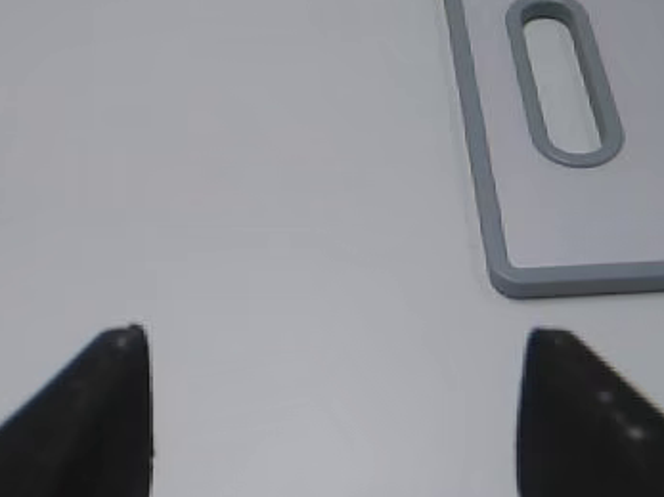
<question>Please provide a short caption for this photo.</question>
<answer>Gripper above a pale surface</answer>
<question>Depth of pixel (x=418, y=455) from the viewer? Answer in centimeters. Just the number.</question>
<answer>34.8</answer>
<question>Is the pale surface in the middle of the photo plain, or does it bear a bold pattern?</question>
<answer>The pale surface is plain, with no bold pattern.</answer>
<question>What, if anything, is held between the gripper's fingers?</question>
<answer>Nothing</answer>
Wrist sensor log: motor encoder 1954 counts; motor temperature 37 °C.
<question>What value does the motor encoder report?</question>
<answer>1954 counts</answer>
